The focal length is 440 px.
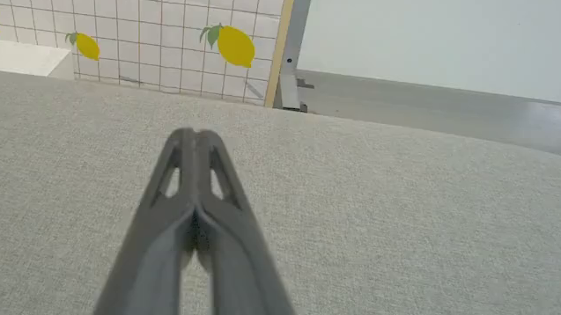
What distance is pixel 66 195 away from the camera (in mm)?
290

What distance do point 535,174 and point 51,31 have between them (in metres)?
0.89

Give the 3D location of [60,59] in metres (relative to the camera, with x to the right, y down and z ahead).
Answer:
(-0.469, -0.208, 0.859)

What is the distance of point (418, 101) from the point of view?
1.19m

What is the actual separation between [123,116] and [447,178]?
0.927 feet

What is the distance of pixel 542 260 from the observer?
1.144 ft

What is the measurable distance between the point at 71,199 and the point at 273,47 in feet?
2.21

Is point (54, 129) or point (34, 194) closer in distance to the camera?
point (34, 194)

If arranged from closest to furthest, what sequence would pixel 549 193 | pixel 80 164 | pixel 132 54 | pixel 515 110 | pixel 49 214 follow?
pixel 49 214 → pixel 80 164 → pixel 549 193 → pixel 132 54 → pixel 515 110

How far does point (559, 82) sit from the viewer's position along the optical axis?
115.8cm

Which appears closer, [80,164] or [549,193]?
[80,164]

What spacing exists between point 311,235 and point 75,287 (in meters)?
0.15

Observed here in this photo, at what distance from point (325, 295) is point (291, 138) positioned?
0.16m

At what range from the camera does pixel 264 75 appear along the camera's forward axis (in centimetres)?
94.0

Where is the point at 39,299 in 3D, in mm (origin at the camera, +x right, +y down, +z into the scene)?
(-132, 81, 231)

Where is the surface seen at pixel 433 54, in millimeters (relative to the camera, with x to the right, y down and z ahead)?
(354, -244, 1106)

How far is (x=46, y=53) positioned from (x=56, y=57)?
3.1 cm

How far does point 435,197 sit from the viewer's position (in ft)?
1.24

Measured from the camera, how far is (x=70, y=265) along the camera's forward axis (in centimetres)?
25.1

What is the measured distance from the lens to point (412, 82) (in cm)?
115.3

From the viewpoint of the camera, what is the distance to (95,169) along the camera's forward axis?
1.043ft

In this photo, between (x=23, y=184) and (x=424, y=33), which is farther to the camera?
(x=424, y=33)

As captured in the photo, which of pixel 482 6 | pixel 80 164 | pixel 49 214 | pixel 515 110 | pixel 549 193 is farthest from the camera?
pixel 515 110
